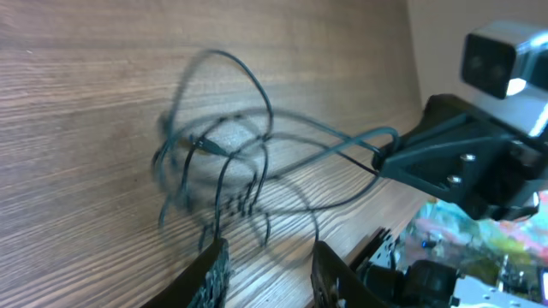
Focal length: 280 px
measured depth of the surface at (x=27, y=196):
20.8 cm
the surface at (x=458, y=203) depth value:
22.2 cm
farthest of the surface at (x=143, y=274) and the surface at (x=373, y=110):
the surface at (x=373, y=110)
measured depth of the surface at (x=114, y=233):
24.7 cm
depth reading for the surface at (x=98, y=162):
24.2 cm
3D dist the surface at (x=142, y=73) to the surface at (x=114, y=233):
15.3 cm
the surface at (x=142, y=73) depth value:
27.2 cm
